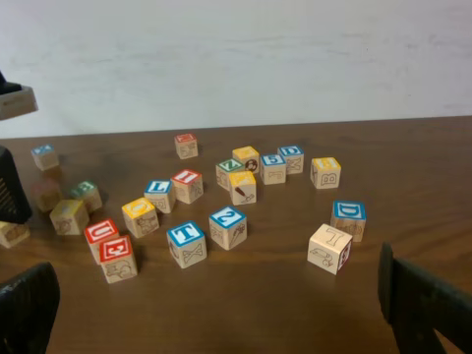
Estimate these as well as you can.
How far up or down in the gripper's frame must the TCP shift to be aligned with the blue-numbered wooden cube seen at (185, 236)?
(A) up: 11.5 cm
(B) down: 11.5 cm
B
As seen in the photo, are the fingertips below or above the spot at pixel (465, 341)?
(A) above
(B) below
A
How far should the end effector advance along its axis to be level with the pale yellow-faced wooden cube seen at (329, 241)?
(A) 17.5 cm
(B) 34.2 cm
A
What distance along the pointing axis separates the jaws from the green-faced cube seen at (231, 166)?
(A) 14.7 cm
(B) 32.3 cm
B
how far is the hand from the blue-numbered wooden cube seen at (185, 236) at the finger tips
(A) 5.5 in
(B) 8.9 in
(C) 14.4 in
B
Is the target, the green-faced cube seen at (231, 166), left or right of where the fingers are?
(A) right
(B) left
A
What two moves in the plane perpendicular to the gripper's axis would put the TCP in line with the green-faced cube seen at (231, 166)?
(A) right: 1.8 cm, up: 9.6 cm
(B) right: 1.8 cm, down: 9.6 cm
B
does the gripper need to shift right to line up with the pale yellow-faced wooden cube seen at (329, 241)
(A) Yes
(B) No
A
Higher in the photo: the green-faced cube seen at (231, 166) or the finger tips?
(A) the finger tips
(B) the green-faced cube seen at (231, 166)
B
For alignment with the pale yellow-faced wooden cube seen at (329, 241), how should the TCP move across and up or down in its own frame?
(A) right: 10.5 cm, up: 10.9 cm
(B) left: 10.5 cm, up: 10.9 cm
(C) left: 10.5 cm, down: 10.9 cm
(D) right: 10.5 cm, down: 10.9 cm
D
